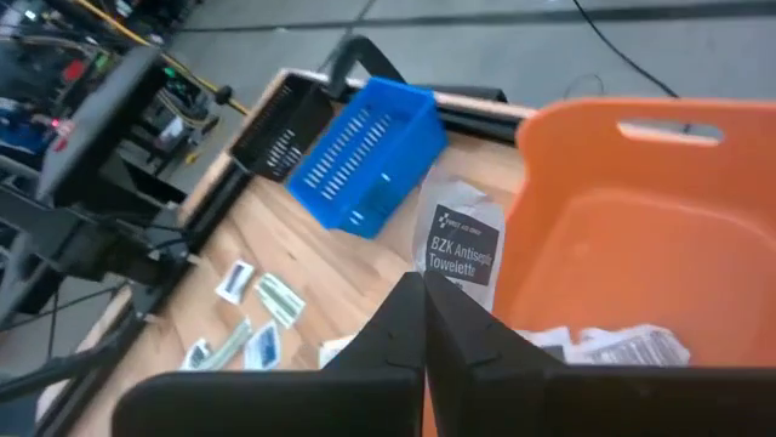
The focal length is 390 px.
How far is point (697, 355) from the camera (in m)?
0.197
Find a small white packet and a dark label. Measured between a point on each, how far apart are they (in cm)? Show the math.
Small white packet: pixel (230, 289), depth ≈ 49.3 cm
Dark label: pixel (462, 243), depth ≈ 12.1 cm
Offset across the image ≈ 23.2 cm
Depth offset = 49.3 - 12.1 = 37.2 cm
Straight-line distance = √(offset across the image² + depth offset²) = √(23.2² + 37.2²) = 43.8 cm
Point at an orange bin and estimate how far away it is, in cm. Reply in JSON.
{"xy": [639, 247], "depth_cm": 23.8}
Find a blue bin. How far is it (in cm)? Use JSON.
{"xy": [367, 152], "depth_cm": 44.6}
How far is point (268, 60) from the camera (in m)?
3.474
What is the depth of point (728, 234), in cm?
21.2
